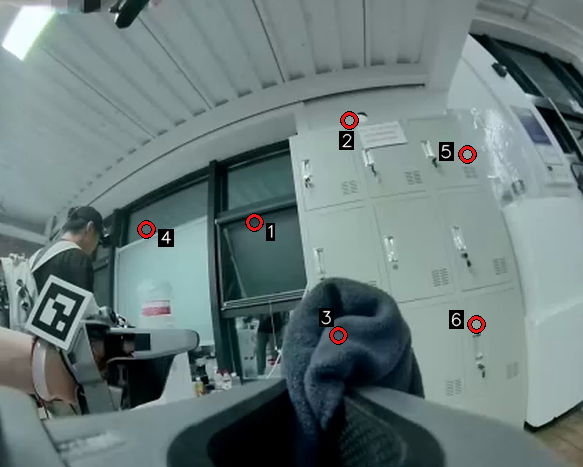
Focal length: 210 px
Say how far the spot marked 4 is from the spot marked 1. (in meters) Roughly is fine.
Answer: Roughly 1.6 m in a straight line.
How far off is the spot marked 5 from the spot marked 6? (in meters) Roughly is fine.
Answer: Straight line: 0.8 m.
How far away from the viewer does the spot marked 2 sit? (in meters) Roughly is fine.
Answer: It's 1.7 m away.
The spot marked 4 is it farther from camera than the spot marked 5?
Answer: Yes.
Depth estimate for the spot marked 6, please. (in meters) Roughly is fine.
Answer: Maybe 0.6 m.
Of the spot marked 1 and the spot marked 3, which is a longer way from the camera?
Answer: The more distant is the spot marked 1.
